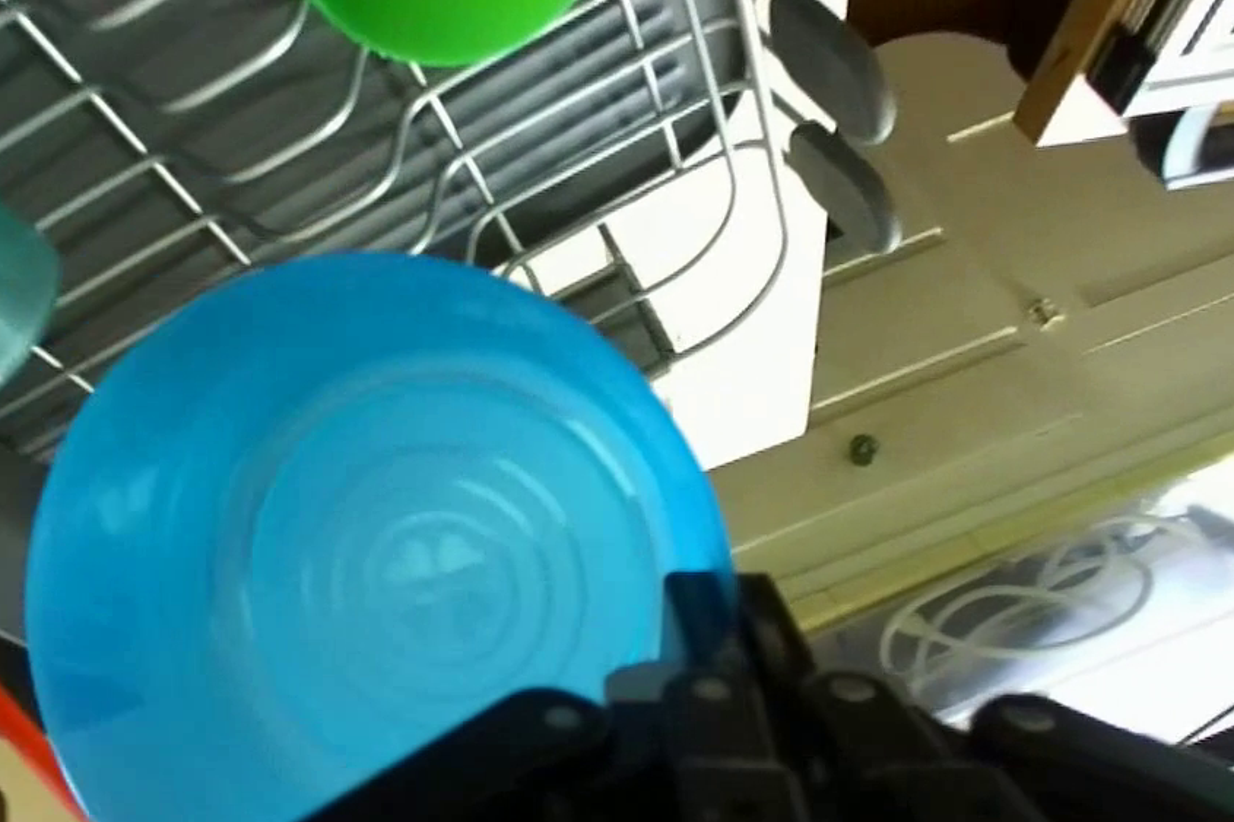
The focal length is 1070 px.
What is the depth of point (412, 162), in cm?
40.0
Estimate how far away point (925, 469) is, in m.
1.089
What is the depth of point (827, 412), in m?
1.142
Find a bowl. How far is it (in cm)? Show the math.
Pixel: (393, 554)
Edge pixels: (32, 667), (649, 386)
Size in pixels = sqrt((649 - 32)**2 + (667 - 386)**2) = 678 px
True size ~ 11.2 cm
Distance = focal length * true size / size in pixels = 1070 * 11.2 / 678 = 17.7 cm
